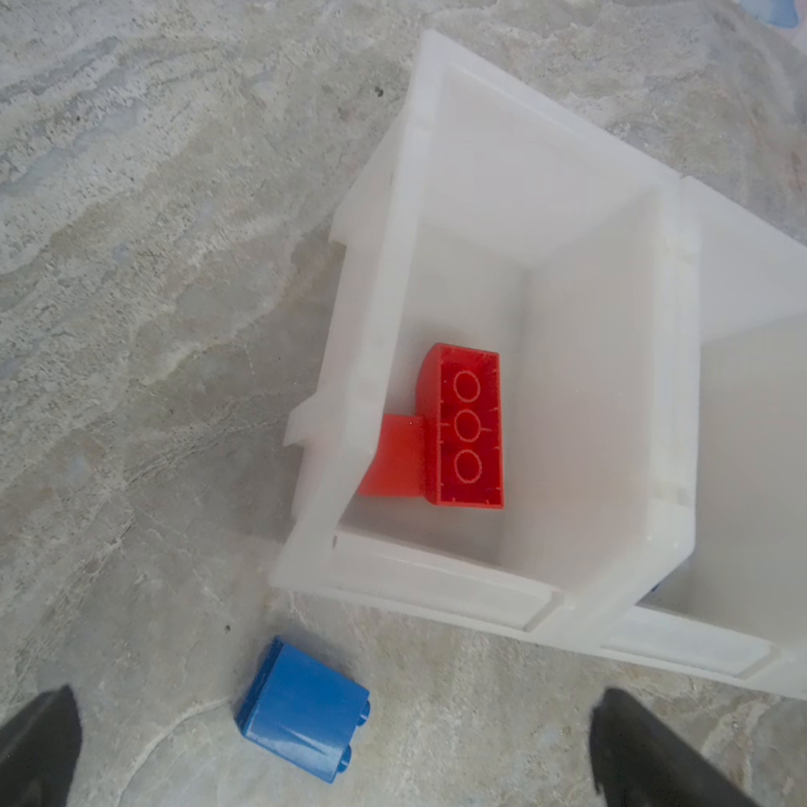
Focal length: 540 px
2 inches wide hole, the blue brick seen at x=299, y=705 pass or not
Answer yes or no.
yes
